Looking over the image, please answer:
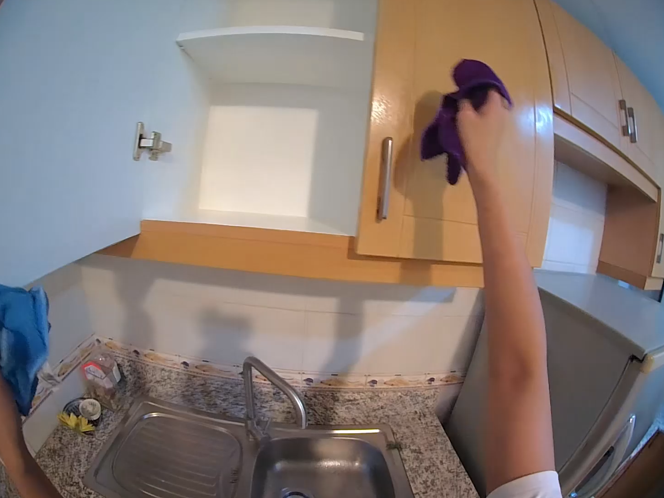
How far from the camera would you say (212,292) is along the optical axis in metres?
0.715

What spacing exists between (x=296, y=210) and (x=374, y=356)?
48.5cm

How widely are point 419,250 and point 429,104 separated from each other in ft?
0.734

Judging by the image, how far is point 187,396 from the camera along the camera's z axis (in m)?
0.749

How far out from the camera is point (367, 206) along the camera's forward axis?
0.387 m

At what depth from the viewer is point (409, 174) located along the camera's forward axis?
383mm

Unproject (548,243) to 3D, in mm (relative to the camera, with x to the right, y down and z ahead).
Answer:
(771, -22, 778)

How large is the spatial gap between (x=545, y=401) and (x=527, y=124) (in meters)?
0.455

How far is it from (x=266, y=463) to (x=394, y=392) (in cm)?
47.5

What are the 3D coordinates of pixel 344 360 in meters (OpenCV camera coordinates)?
(0.037, 0.331, 0.788)

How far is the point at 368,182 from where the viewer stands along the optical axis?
38.3cm

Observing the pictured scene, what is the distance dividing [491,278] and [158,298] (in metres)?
0.816

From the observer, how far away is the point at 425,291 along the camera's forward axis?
2.463ft

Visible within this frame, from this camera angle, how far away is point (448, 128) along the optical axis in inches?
11.12

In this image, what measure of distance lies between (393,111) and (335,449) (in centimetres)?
94.6

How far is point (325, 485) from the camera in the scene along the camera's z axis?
614 millimetres

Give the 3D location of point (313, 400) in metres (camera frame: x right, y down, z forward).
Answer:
(-0.062, 0.481, 0.798)

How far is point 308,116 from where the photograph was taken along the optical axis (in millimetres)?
671
